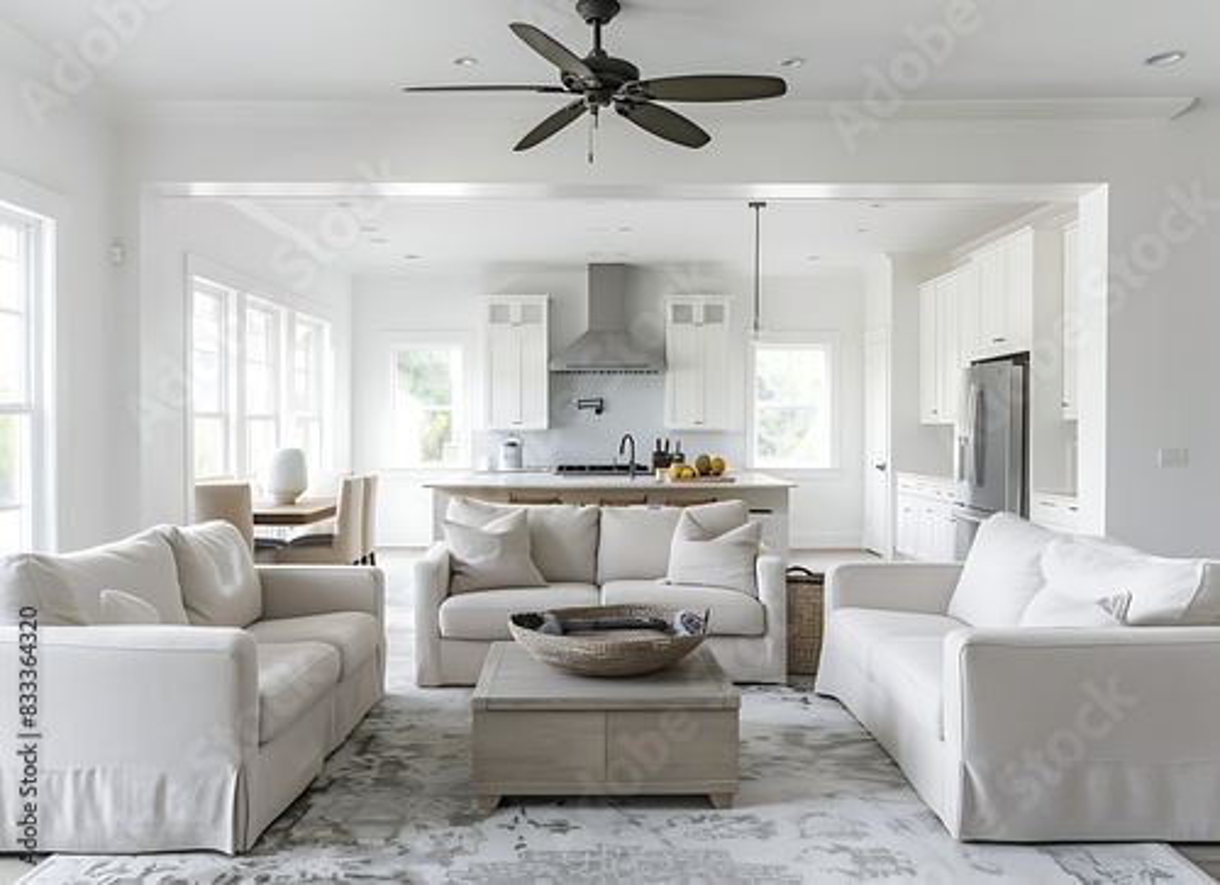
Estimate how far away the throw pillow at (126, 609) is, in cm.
285.5
